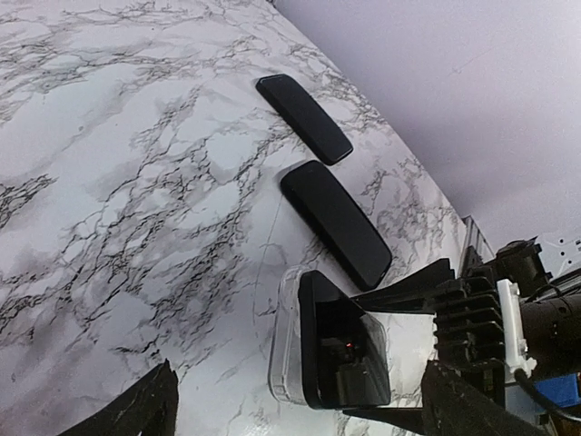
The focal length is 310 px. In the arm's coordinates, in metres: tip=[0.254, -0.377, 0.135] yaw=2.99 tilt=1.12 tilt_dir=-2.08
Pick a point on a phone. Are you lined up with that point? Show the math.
Phone: at (289, 99)
Where the gripper would land if lowered vertically: (193, 387)
Offset right in the image ≈ 0.064 m
Offset up in the image ≈ 0.341 m
Image right, in the arm's axes = (cos(yaw), sin(yaw)) = (cos(2.99), sin(2.99)) = (-0.989, 0.151)
Image up, in the arm's axes = (-sin(yaw), cos(yaw)) = (-0.151, -0.989)
Move = offset right × image right + offset up × image up = 0.064 × (-0.989, 0.151) + 0.341 × (-0.151, -0.989) = (-0.115, -0.328) m
New position = tip + move = (0.254, -0.377) + (-0.115, -0.328) = (0.139, -0.705) m
Length of the move = √((-0.115)² + (-0.328)²) = 0.348 m
Lined up (within 0.02 m)? 0.348 ≥ 0.02, so no
